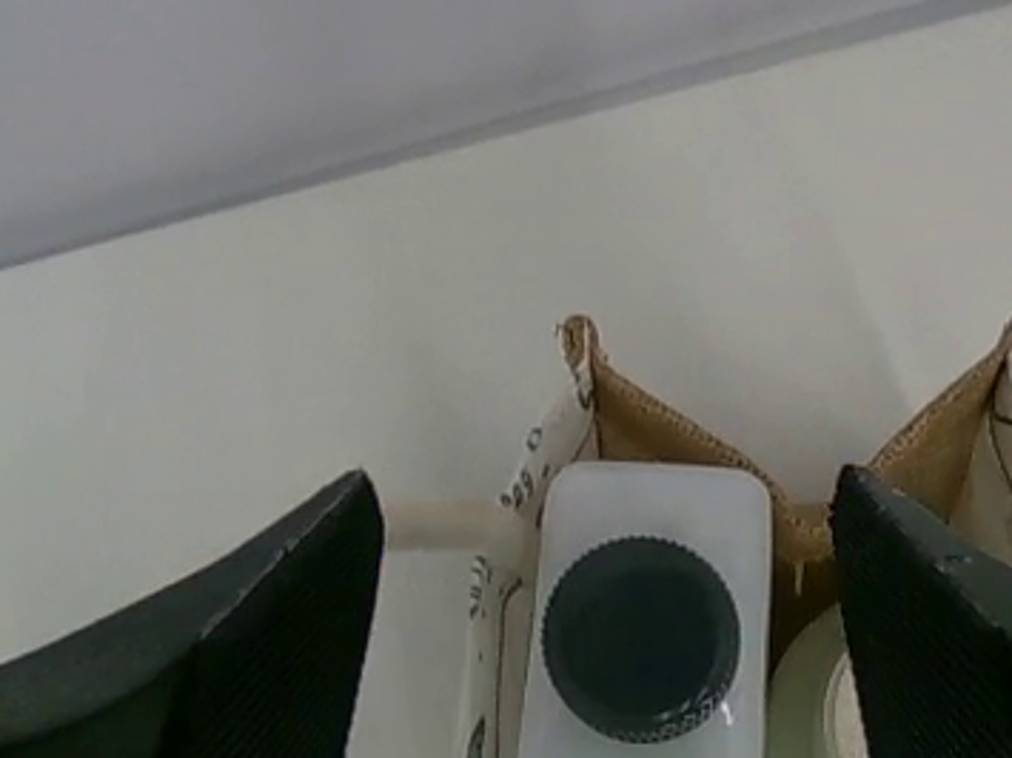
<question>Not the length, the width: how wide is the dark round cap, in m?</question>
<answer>0.034 meters.</answer>
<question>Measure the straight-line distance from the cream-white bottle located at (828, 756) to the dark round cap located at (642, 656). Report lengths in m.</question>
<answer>0.046 meters.</answer>
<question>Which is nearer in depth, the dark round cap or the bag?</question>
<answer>The dark round cap.</answer>
